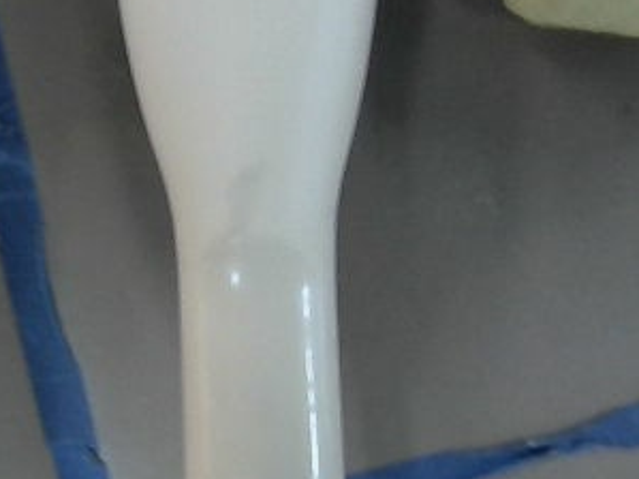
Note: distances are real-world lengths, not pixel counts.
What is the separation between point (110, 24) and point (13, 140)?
0.029m

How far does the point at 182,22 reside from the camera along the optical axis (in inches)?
5.47

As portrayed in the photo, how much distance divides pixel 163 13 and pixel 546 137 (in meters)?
0.097

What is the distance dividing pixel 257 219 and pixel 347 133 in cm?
1.9

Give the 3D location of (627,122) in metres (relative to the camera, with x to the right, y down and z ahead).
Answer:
(0.062, -0.024, 0.213)

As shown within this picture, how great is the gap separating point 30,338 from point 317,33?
8.9 cm

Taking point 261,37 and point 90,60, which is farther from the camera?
point 90,60

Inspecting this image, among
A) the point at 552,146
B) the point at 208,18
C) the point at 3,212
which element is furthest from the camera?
the point at 552,146

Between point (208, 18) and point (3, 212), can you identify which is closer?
point (208, 18)

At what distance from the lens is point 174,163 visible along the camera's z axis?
145 millimetres

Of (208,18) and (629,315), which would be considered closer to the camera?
(208,18)

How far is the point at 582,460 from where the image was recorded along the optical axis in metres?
0.216

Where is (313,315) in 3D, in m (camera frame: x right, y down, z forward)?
(-0.001, 0.011, 0.141)

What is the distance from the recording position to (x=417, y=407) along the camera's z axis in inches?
8.17

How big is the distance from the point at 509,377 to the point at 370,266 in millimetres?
38

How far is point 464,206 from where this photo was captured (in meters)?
0.207

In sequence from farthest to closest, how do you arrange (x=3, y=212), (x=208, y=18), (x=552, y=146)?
1. (x=552, y=146)
2. (x=3, y=212)
3. (x=208, y=18)

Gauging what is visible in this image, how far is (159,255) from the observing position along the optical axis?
193 mm

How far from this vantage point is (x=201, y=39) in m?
0.139

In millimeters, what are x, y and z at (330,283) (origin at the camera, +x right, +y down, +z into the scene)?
(1, 6, 145)

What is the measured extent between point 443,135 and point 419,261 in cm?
2.6

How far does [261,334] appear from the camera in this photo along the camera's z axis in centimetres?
13.9

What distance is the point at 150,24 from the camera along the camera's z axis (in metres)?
0.142
